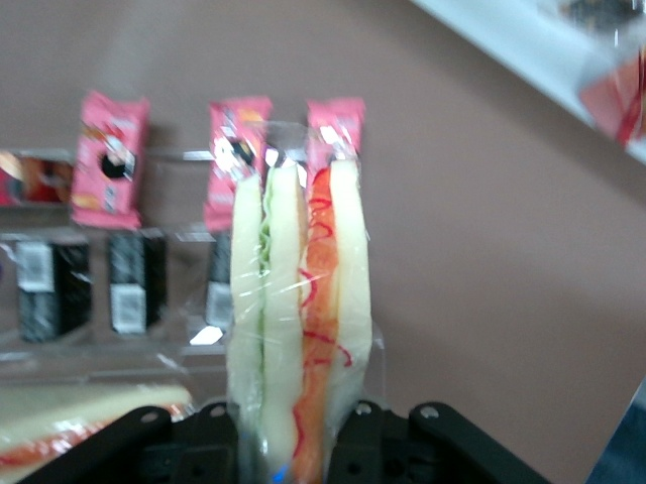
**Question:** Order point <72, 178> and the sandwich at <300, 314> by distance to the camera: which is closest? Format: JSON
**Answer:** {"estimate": "sandwich at <300, 314>"}

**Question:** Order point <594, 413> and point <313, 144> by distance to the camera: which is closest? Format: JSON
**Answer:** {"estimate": "point <313, 144>"}

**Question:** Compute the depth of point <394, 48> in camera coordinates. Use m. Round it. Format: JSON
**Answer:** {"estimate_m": 0.44}

